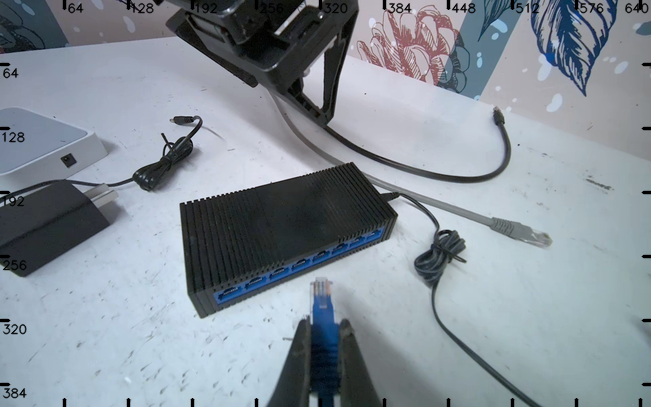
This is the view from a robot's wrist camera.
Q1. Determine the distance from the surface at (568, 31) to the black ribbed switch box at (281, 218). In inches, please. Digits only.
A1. 20.9

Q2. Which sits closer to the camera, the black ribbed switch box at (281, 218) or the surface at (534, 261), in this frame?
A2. black ribbed switch box at (281, 218)

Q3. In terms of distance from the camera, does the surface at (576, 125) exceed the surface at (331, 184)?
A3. Yes.

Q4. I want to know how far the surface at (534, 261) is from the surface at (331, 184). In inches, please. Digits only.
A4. 7.0

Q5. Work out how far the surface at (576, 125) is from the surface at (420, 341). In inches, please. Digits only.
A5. 19.8

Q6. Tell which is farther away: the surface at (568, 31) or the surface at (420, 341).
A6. surface at (568, 31)

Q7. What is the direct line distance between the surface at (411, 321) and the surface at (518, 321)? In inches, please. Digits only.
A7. 3.0

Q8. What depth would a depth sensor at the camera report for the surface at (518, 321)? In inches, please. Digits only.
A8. 6.0

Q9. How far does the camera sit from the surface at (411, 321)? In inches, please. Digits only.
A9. 5.7

